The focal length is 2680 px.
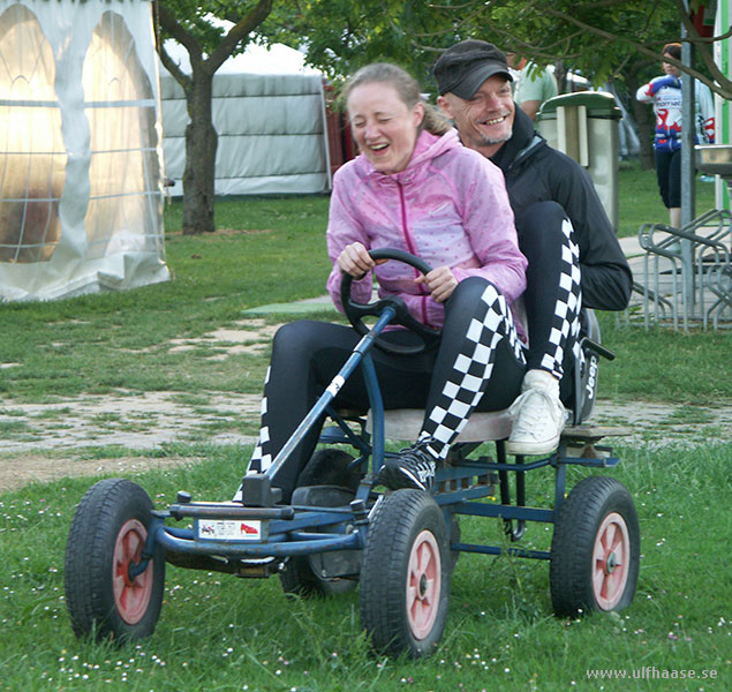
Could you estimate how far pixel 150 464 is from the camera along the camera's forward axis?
11.5m

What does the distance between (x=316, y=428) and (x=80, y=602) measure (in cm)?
110

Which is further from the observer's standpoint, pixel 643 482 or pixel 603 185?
pixel 603 185

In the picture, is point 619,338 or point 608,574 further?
point 619,338

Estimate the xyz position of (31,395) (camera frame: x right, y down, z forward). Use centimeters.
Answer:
(-193, 28, 1545)

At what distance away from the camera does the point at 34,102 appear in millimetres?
23766

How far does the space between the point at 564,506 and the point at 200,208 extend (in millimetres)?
33506

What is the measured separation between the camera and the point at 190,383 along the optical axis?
16.1 metres

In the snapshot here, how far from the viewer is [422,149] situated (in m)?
7.50

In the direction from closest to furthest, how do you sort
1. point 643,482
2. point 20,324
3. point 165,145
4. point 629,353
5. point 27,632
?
point 27,632 < point 643,482 < point 629,353 < point 20,324 < point 165,145

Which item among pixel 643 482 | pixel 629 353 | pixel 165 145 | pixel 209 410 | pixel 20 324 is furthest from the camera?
pixel 165 145

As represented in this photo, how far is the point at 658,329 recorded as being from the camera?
744 inches

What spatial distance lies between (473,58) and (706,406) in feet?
20.2

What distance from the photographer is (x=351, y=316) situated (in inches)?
298

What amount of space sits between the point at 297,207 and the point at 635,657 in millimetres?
46227

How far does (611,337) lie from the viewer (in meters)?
18.5

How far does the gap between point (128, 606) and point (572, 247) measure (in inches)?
72.5

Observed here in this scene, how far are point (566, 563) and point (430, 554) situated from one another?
2.15 feet

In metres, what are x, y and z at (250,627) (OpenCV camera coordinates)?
(-0.30, 0.73, 6.93)

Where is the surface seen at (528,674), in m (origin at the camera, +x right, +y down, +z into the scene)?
(0.38, 0.76, 6.20)

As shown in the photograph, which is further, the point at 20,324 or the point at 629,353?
the point at 20,324

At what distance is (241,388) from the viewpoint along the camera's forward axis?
15.8 m

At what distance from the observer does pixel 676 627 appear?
7.13m
